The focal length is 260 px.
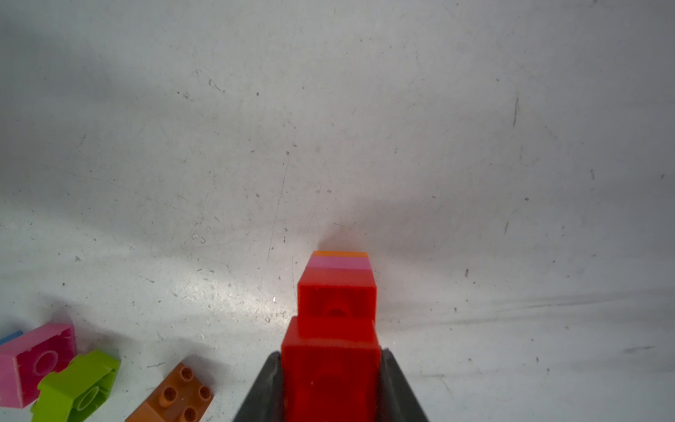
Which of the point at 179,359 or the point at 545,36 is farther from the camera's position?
the point at 179,359

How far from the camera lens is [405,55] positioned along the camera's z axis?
0.143 metres

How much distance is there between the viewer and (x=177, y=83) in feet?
0.488

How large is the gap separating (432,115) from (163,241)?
0.569 ft

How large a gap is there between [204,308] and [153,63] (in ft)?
0.453

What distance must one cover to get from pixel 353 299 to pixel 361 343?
20 millimetres

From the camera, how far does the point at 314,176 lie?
15.1 cm

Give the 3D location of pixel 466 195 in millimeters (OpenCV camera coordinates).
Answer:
(73, -8, 149)

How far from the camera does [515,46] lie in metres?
0.141

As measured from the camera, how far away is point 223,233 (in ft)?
0.512

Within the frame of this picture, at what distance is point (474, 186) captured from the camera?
0.148 metres

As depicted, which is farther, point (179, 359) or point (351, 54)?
point (179, 359)

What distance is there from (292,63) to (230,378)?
0.184 metres

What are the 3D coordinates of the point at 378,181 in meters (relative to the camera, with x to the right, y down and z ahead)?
(0.023, -0.015, 0.150)

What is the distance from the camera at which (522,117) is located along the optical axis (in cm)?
14.4

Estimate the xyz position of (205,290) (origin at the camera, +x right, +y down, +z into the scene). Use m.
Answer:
(-0.083, 0.047, 0.160)

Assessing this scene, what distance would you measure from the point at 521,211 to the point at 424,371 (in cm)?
10.5

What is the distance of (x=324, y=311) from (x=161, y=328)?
13.0 cm

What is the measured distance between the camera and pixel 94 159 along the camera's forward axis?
154 millimetres

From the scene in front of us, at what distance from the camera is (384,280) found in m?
0.155
